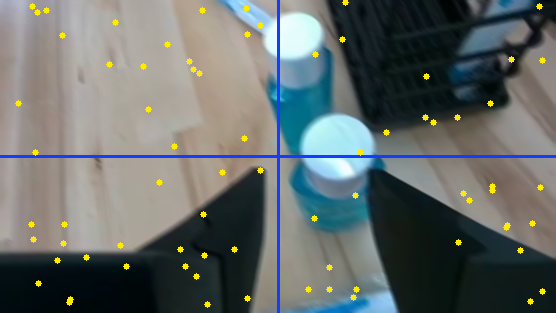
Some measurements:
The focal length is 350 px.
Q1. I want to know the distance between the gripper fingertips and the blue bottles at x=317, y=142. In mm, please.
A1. about 12 mm

